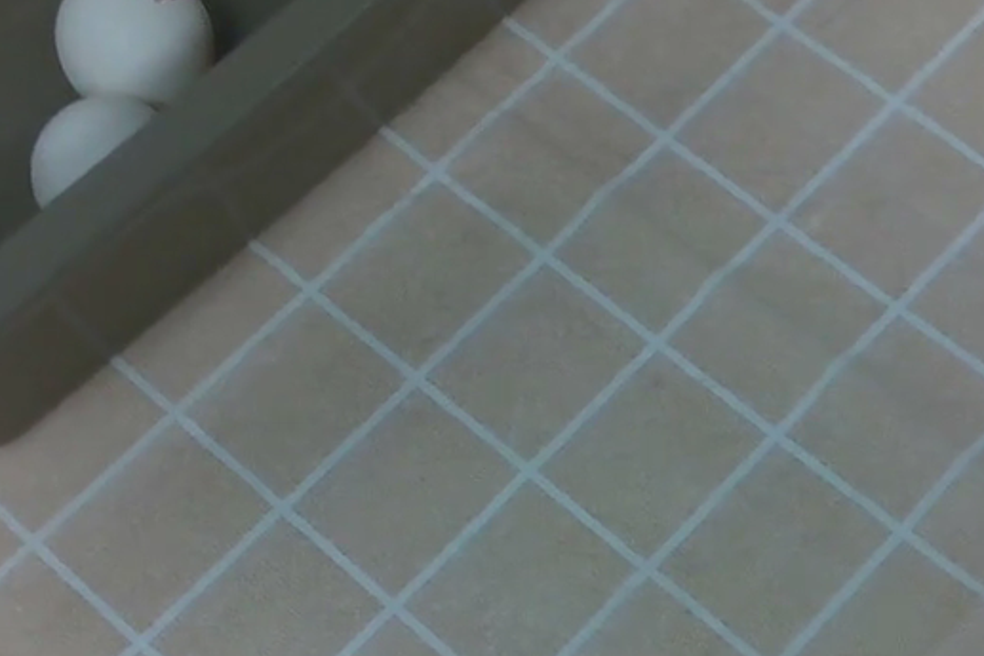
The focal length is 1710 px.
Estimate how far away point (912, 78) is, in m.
0.462
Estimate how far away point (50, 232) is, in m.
0.351
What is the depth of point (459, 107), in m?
0.466
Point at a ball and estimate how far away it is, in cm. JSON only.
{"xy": [136, 42], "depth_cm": 43.3}
